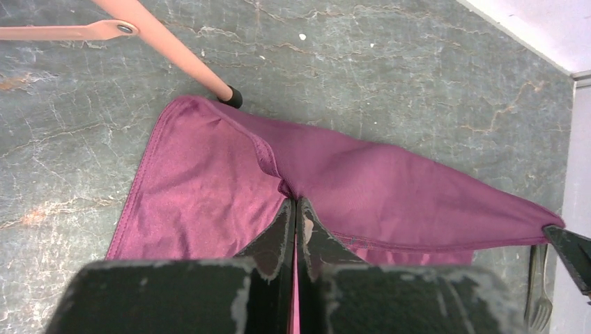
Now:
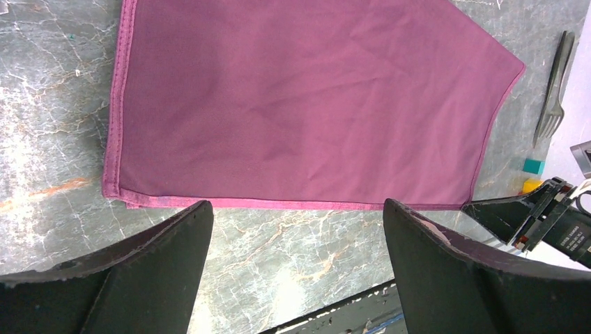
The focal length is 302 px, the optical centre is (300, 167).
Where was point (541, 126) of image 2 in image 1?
[530, 317]
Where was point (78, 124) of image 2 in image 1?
out of view
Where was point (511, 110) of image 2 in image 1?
hidden
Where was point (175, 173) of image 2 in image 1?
out of view
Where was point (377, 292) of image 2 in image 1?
out of view
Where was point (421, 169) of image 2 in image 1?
out of view
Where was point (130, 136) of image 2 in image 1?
out of view
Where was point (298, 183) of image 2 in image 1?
out of view
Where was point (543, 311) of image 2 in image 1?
on the gripper
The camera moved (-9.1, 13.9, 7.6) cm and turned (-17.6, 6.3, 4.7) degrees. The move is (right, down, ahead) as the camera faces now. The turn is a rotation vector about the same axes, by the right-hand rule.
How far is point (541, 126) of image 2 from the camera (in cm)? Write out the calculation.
Same point in image 1: (530, 317)
Lens distortion: small
Corrected for the turn = (530, 317) rotated by (17.6, -6.3, -4.7) degrees = (472, 193)
Shift in x = 472 - 541 = -69 px
Pixels from centre = 472 - 300 = 172 px
Depth = (focal length * move right - pixels from centre * move ahead) / shift = (302 * (-9.1) - 172 * 7.6) / (-69) = (-2748.2 - 1307.2) / (-69) = -4055.4 / (-69) = 58.8 cm
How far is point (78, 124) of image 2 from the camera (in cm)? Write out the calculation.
Same point in image 1: out of view, so can't triangulate
Depth by eye ≈ 17.3 cm
